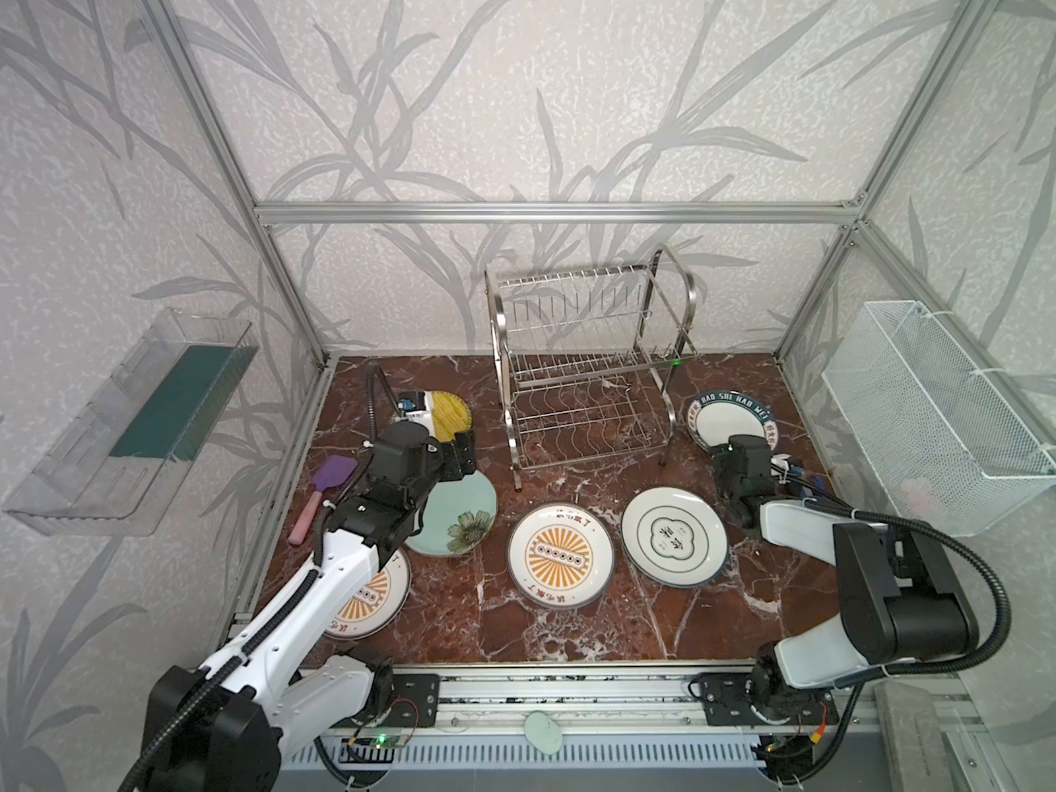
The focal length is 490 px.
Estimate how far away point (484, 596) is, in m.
0.86
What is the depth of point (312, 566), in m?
0.49
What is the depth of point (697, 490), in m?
0.99
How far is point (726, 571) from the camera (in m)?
0.88
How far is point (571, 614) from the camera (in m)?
0.84
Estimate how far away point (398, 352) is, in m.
1.27
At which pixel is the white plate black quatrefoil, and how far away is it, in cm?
(675, 537), 92.8 cm
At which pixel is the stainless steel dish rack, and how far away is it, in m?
(584, 372), 0.762 m
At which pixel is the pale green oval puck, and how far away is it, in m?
(538, 726), 0.714 m
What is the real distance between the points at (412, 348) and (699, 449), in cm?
75.3
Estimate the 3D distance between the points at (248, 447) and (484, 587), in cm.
55.6
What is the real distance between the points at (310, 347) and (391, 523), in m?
0.83
